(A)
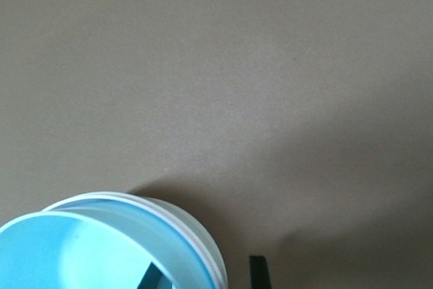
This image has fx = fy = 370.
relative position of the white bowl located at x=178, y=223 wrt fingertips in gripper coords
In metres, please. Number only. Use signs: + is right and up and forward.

-0.017, 0.019, 0.017

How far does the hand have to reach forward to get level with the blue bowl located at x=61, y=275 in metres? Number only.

0.035

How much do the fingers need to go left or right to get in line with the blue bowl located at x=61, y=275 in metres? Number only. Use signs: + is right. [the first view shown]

-0.084

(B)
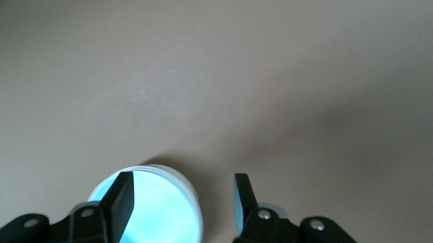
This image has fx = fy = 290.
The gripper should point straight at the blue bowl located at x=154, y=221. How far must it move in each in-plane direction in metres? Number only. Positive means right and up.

-0.044, -0.116

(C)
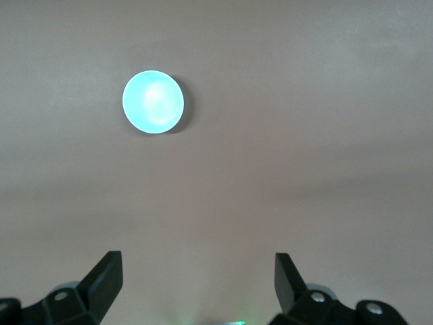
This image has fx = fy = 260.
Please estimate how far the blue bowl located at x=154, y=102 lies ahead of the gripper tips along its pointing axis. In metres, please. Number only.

0.400

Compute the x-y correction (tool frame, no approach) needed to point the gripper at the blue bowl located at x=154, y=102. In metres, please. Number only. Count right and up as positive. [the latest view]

-0.119, 0.143

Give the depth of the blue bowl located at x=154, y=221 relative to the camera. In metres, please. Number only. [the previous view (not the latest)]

0.322

